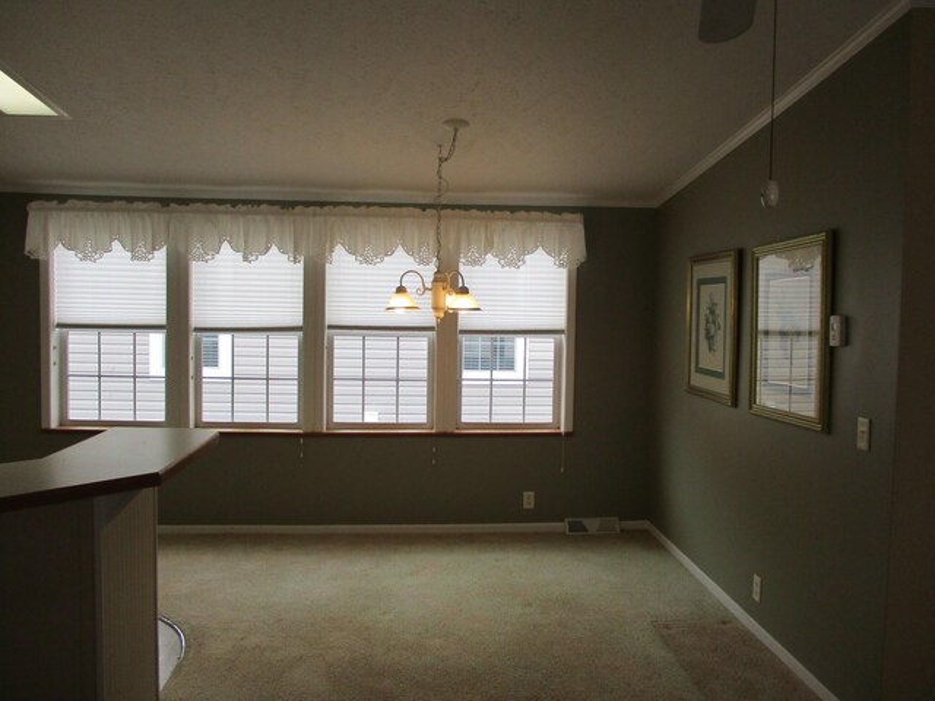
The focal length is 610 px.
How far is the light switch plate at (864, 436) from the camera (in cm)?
219.9
